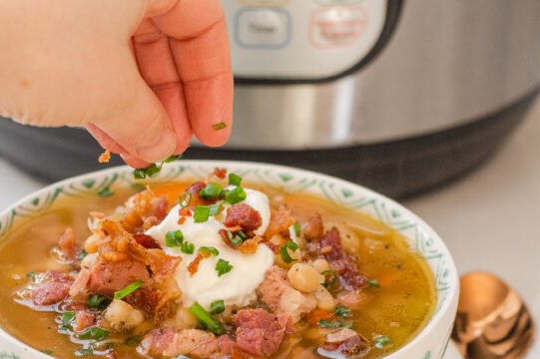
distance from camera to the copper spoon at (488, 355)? 57.0 cm
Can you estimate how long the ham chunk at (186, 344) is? 2.8 cm
